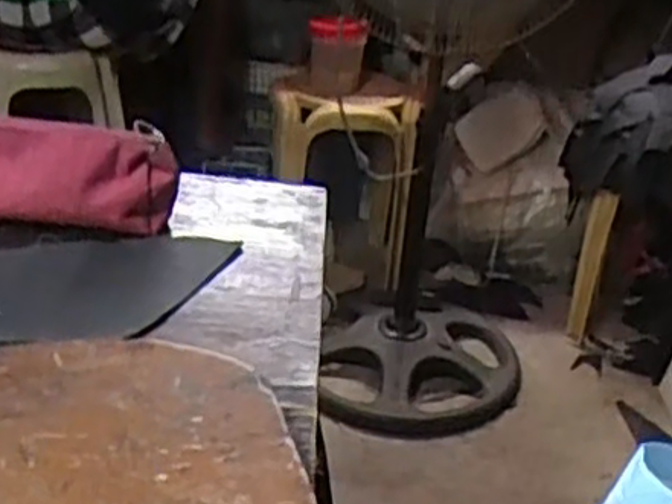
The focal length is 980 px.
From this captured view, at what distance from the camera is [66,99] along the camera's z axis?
5.947 ft

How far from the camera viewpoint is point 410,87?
2353mm

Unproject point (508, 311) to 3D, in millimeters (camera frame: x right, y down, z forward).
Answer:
(376, 130, 2125)

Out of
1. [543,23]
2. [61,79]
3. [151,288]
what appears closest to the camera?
[151,288]

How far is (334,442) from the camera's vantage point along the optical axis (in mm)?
1704

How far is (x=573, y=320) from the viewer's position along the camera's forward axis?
1.941 metres

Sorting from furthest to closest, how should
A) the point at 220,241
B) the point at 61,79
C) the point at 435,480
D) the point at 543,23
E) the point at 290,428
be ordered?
the point at 61,79, the point at 435,480, the point at 543,23, the point at 220,241, the point at 290,428

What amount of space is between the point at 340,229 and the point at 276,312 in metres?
1.683

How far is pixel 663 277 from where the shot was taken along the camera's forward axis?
197.9 centimetres

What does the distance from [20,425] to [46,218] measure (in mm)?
272

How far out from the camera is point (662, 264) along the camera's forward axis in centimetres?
194.8

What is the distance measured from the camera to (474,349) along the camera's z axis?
1.926 m

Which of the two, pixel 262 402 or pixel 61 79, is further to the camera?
pixel 61 79

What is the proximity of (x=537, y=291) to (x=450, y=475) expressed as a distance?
0.616 metres

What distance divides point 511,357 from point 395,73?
2.510 feet

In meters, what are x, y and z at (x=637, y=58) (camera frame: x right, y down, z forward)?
(0.557, -0.354, 1.831)

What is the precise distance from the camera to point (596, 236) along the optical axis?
1838 millimetres

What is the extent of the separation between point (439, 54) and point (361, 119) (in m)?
0.357

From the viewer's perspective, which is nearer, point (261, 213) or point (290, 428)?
point (290, 428)

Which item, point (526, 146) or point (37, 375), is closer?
point (37, 375)

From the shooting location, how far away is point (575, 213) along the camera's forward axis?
6.409ft

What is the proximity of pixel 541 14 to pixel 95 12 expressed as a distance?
3.234 feet

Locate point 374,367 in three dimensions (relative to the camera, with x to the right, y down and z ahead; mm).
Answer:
(72, 220, 1837)
